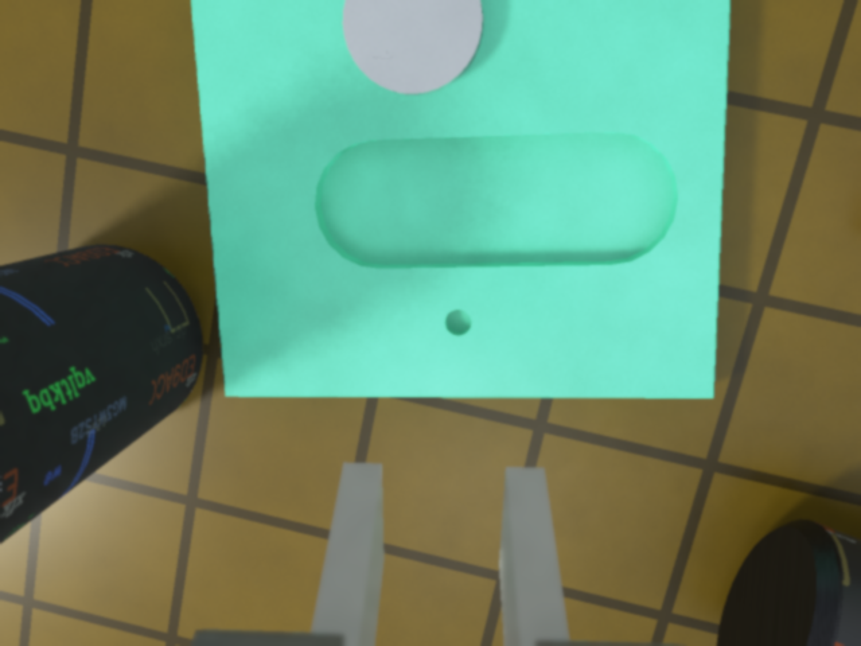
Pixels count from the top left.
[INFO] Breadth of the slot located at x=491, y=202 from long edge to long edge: 4.0 cm
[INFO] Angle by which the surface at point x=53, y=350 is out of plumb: 0°
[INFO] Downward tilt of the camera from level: 76°
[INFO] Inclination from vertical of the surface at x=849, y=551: 11°
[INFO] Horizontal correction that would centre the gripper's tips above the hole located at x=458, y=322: 0.9 cm
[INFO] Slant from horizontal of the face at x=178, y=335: 90°
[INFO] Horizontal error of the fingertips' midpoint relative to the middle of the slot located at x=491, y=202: 3.6 cm
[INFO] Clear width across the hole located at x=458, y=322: 0.8 cm
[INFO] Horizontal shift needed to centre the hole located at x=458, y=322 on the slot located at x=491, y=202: 3.9 cm
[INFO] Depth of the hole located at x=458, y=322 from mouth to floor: 0.5 cm
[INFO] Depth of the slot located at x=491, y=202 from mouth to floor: 0.8 cm
